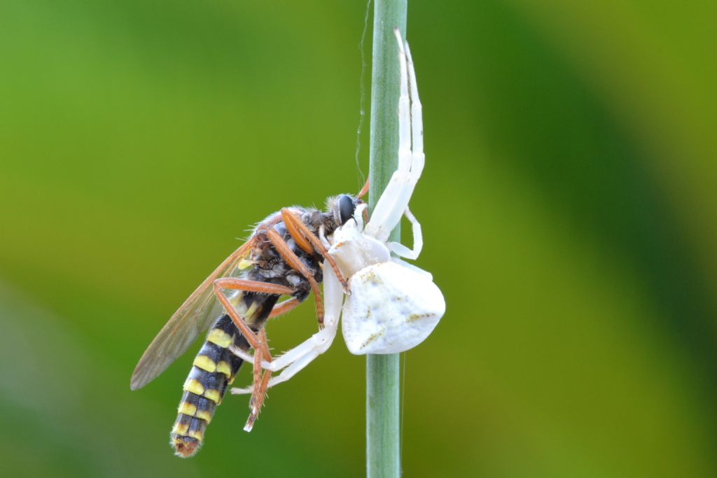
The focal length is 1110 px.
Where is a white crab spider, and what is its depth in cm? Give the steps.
Pixel: (369, 264)
Edges: (349, 350), (407, 43)
Apparent size = √((407 − 349)² + (350 − 43)²) = 312 px
Physical size ≈ 1.4 cm
Distance = focal length × physical size ÷ apparent size = 1110 × 1.4 ÷ 312 = 5.0 cm
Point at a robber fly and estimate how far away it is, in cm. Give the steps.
Pixel: (244, 312)
Edges: (171, 444), (366, 183)
Apparent size = √((366 − 171)² + (444 − 183)²) = 326 px
Physical size ≈ 1.7 cm
Distance = focal length × physical size ÷ apparent size = 1110 × 1.7 ÷ 326 = 5.8 cm
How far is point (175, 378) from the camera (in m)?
0.077
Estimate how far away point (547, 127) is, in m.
0.075
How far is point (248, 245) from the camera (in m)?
0.059
